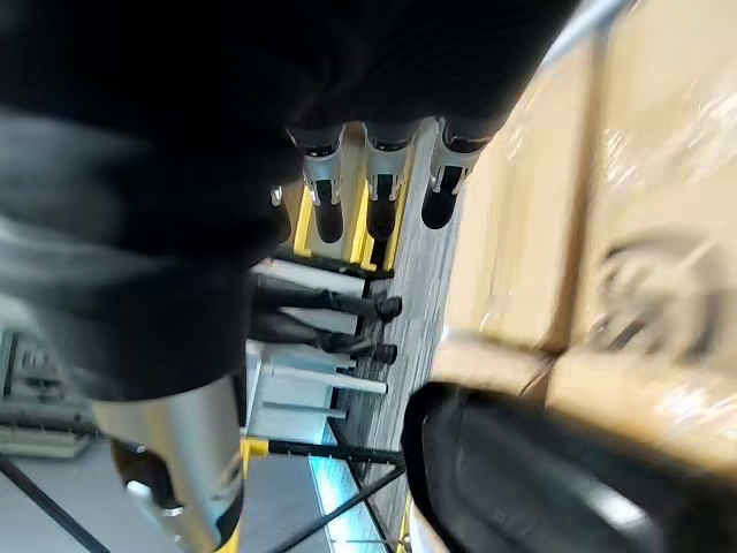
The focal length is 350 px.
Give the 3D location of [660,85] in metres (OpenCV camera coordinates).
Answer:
(0.148, -0.099, 0.166)

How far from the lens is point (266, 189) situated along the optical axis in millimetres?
62

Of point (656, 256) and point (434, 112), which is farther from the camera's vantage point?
point (656, 256)

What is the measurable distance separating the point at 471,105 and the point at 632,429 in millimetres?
176

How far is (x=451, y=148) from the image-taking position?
11.4 cm

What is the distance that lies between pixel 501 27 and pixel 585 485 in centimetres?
21.9

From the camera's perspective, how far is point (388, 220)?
178 mm

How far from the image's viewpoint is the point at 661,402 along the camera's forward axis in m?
0.154

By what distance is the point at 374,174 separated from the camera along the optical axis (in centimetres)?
15.1

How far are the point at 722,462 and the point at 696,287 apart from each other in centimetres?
7.1

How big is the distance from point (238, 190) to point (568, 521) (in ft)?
0.782

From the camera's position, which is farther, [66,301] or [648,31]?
[648,31]

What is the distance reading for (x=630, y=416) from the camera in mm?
167

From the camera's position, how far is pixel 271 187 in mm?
63

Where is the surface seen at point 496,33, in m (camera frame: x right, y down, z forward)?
(0.025, -0.046, 0.062)

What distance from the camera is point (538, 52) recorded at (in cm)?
7.2

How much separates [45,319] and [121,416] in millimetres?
23

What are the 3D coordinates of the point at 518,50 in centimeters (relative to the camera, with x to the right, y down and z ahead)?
(3.2, -4.7, 6.8)

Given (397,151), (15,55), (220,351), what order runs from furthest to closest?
(397,151) → (220,351) → (15,55)

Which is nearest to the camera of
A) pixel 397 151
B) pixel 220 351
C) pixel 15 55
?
pixel 15 55

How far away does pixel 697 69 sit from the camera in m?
0.150

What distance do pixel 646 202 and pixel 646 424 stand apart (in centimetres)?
10.7

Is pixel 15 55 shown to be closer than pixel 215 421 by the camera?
Yes
